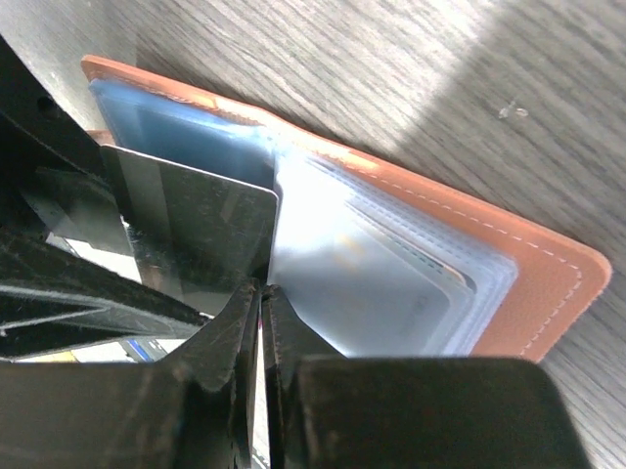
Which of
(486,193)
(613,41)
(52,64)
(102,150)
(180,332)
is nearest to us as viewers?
(613,41)

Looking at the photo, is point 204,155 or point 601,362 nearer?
point 601,362

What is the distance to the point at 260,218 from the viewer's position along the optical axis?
0.123m

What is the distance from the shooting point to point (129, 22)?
13.0cm

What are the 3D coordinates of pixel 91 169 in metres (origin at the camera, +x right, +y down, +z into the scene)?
(-0.070, -0.021, 0.128)

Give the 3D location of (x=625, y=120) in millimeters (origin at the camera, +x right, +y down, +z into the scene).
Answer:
(48, -18, 71)

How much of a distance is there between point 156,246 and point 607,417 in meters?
0.134

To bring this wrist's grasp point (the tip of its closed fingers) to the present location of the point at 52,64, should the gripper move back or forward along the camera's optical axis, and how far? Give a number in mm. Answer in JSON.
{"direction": "forward", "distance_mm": 30}

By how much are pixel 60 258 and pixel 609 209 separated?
0.423 ft

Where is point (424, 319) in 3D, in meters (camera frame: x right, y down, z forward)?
(0.026, 0.020, 0.103)

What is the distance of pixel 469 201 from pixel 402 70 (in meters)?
0.030

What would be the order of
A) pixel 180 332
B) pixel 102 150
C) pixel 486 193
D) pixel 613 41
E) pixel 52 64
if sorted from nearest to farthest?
pixel 613 41 → pixel 486 193 → pixel 102 150 → pixel 180 332 → pixel 52 64

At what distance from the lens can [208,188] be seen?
120 millimetres

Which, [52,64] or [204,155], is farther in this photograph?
[52,64]

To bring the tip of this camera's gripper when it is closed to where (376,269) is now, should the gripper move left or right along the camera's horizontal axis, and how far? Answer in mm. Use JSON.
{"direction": "right", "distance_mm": 34}

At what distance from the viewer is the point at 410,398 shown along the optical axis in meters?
0.033

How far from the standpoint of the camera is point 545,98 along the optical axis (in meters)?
0.076

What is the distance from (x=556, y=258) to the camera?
8.7cm

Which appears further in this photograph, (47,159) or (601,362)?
(47,159)

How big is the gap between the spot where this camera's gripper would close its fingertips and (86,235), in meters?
0.071

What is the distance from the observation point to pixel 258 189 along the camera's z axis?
4.61 inches

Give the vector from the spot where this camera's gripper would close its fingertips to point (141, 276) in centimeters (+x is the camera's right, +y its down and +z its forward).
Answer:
(-4.7, -0.4, 1.0)

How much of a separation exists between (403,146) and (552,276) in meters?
0.040

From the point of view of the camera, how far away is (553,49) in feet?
0.234

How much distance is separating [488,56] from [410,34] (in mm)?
15

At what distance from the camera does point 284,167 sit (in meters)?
0.113
